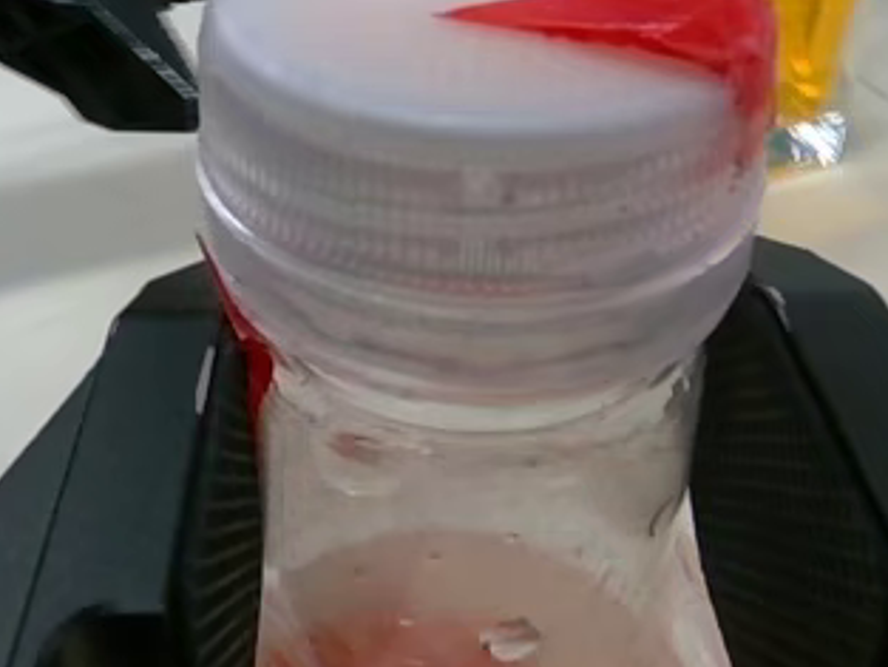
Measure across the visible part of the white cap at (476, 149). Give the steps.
Actual size ≈ 3.3 cm
Endpoints: (200, 149), (739, 149)
Apparent size = 739 - 200 = 539 px
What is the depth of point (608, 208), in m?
0.063
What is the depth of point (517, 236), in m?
0.062
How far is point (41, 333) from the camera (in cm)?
33.1
